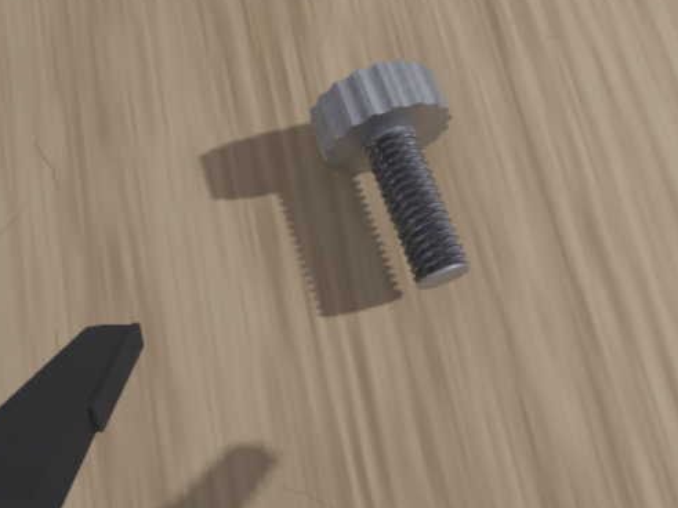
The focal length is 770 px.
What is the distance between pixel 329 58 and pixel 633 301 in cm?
12.0

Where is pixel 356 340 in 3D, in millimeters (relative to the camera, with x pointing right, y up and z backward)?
(5, -25, -223)

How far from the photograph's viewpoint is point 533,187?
226mm

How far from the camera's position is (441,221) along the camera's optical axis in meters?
0.203

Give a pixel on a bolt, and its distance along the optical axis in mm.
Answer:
(390, 137), 210 mm

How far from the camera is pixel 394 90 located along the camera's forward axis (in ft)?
0.656

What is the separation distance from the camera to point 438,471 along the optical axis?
211mm

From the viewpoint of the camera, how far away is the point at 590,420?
0.682ft

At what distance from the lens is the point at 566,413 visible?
209 mm

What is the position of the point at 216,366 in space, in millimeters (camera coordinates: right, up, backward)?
(-35, -33, -228)

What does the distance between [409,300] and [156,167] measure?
0.091m

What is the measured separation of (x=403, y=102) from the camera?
0.657 feet

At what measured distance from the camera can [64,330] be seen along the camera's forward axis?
23.8 cm
